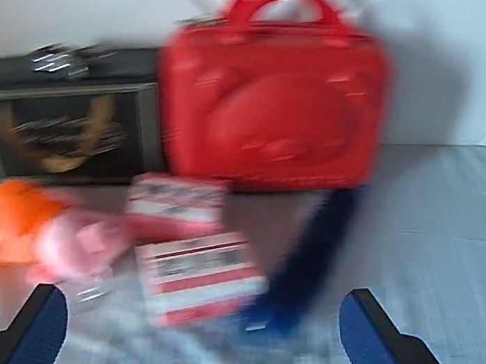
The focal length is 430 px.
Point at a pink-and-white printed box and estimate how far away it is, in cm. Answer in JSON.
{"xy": [206, 277], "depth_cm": 42.4}
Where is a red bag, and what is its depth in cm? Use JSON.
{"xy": [264, 105], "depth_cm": 48.3}
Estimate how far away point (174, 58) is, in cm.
48.3
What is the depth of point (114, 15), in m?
0.57
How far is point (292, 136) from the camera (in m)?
0.50
